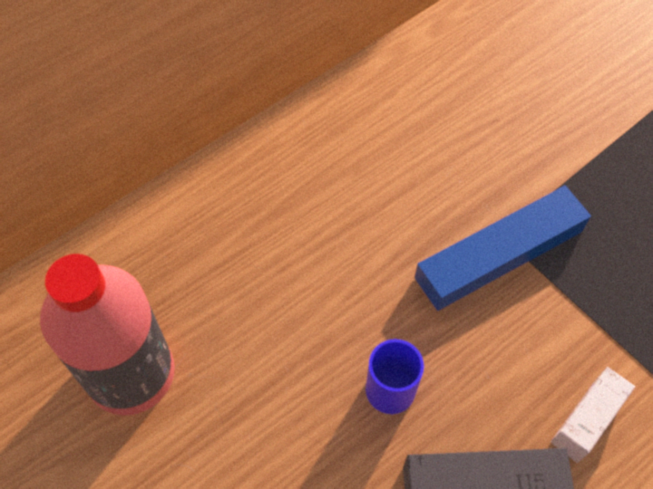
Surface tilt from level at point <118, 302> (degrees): 59
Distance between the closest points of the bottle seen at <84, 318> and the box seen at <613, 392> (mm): 265
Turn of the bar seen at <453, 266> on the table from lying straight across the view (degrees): 30
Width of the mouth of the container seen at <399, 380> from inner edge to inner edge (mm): 32
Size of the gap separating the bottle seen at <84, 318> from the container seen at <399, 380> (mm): 136
